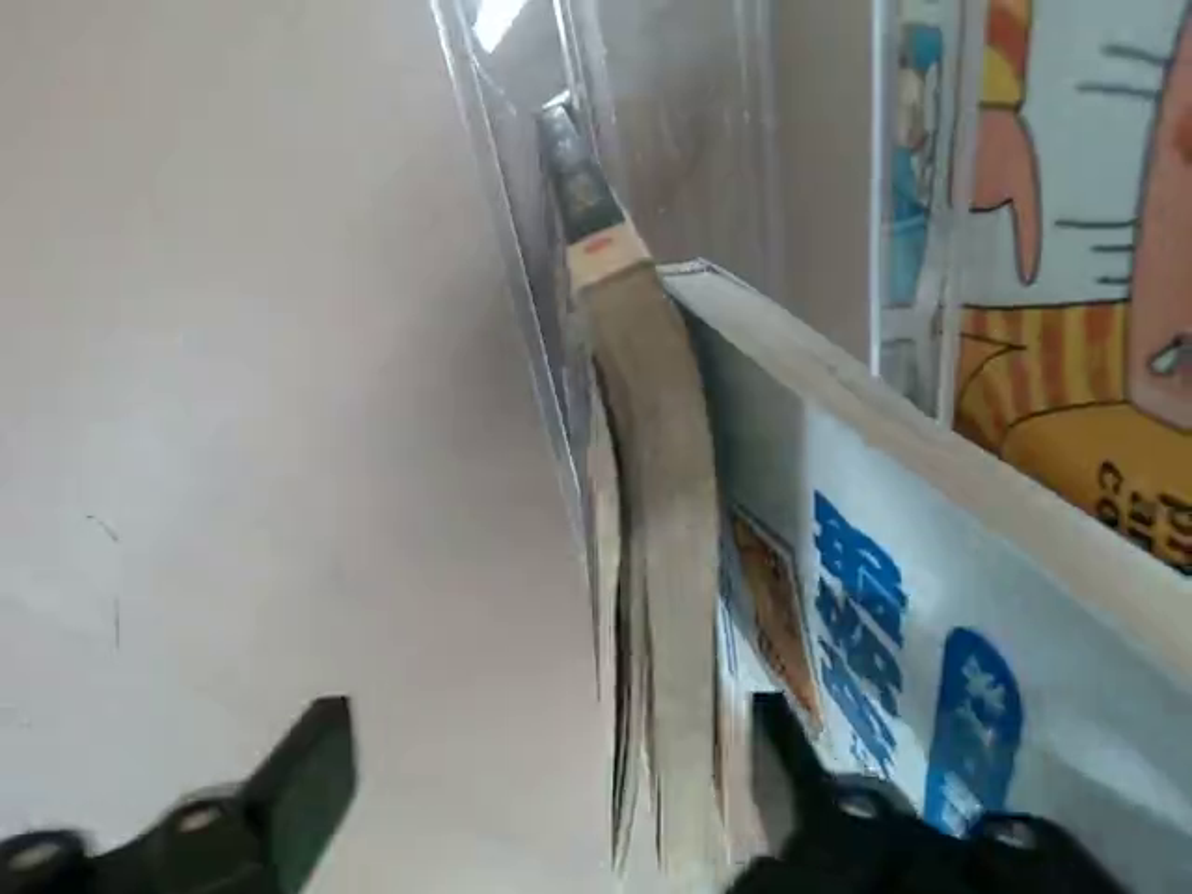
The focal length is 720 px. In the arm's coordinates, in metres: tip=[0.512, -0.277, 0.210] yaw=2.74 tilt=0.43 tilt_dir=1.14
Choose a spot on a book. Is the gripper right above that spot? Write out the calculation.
Book: pixel (652, 615)
Spot straight below the gripper: (585, 338)
Error right in the image ≈ 0.021 m
Error up in the image ≈ 0.018 m (measured parallel to the ground, though from here the point appears below the landing spot)
Image right, in the arm's axes = (cos(yaw), sin(yaw)) = (cos(2.74), sin(2.74)) = (-0.920, 0.391)
Image up, in the arm's axes = (-sin(yaw), cos(yaw)) = (-0.391, -0.920)
Move = error right × image right + error up × image up = 0.021 × (-0.920, 0.391) + 0.018 × (-0.391, -0.920) = (-0.026, -0.008) m
Target = tip + move = (0.512, -0.277) + (-0.026, -0.008) = (0.486, -0.285) m
Distance to move = √((-0.026)² + (-0.008)²) = 0.027 m
Lined up (within 0.02 m)? 0.027 ≥ 0.02, so no
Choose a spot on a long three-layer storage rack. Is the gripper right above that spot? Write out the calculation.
Long three-layer storage rack: pixel (539, 243)
Spot straight below the gripper: (585, 338)
Error right in the image ≈ -0.018 m
Error up in the image ≈ 0.043 m
Image right, in the arm's axes = (cos(yaw), sin(yaw)) = (cos(2.74), sin(2.74)) = (-0.920, 0.391)
Image up, in the arm's axes = (-sin(yaw), cos(yaw)) = (-0.391, -0.920)
Move = error right × image right + error up × image up = -0.018 × (-0.920, 0.391) + 0.043 × (-0.391, -0.920) = (0.000, -0.047) m
Target = tip + move = (0.512, -0.277) + (0.000, -0.047) = (0.512, -0.324) m
Distance to move = √(0.000² + (-0.047)²) = 0.047 m
Lined up (within 0.02 m)? 0.047 ≥ 0.02, so no
